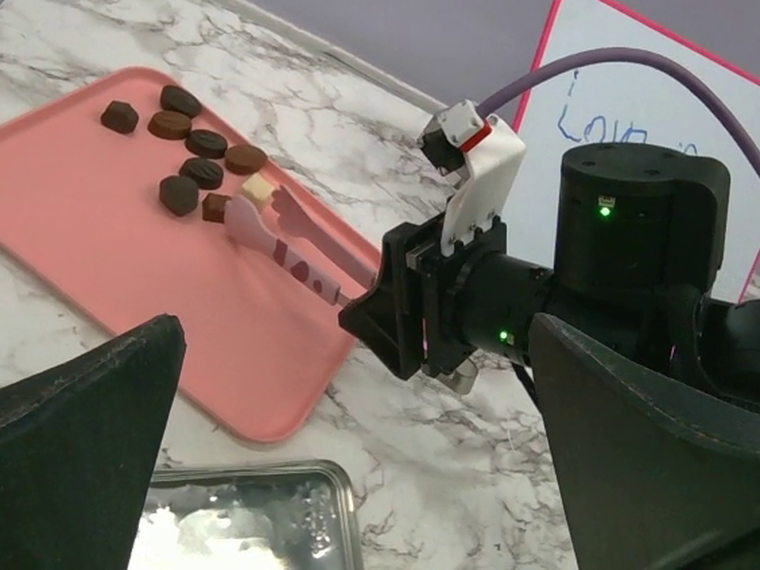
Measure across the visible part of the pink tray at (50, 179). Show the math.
Actual size ~ 30.9 cm
Opposite edges: (26, 114), (339, 366)
Size in pixels = sqrt((339 - 26)**2 + (366 - 114)**2) = 402 px
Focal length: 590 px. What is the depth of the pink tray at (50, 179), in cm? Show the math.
Depth = focal length * actual size / size in pixels = 590 * 30.9 / 402 = 45.4 cm
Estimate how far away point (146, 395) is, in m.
0.125
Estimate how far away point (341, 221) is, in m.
0.543
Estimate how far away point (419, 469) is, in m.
0.459
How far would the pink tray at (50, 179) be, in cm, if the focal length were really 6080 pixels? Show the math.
Depth = focal length * actual size / size in pixels = 6080 * 30.9 / 402 = 467.3 cm
